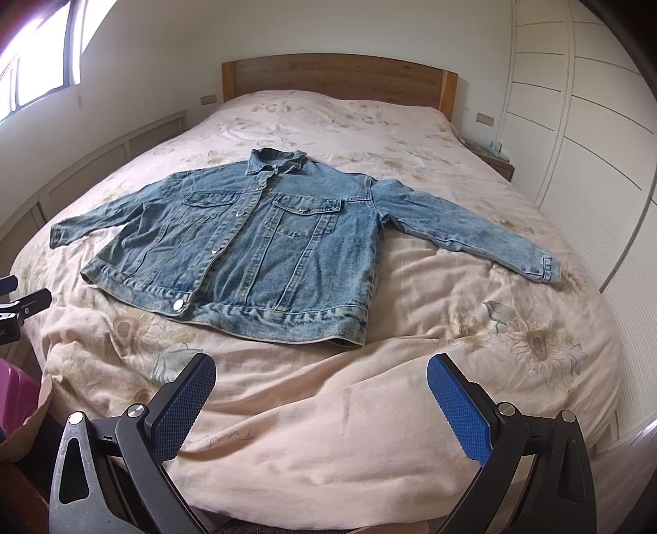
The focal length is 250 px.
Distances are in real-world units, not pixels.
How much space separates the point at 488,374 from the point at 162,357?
0.380 meters

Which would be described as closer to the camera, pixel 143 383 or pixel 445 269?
pixel 143 383

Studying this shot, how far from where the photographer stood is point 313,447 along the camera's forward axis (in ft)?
0.557

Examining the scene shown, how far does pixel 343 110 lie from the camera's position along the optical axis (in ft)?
4.212

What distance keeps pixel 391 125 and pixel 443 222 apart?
1.104 m

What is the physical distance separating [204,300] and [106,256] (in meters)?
0.262

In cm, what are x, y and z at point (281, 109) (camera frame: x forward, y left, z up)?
(122.3, 24.4, 99.1)

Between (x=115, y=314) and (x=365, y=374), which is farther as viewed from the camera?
(x=115, y=314)

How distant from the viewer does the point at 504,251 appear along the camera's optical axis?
403 millimetres

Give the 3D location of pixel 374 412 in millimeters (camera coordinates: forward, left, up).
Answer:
(187, -42, -109)

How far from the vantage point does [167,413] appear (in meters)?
0.063

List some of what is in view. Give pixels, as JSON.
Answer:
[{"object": "sleeve cuff", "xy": [544, 267]}]

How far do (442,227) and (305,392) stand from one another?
0.395 metres

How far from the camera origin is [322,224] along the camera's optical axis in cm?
44.8

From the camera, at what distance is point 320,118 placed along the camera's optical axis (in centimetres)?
119.7

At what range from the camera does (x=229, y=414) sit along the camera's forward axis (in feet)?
0.724

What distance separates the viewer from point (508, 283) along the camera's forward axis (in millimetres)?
350

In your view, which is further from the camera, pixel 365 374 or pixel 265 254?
pixel 265 254
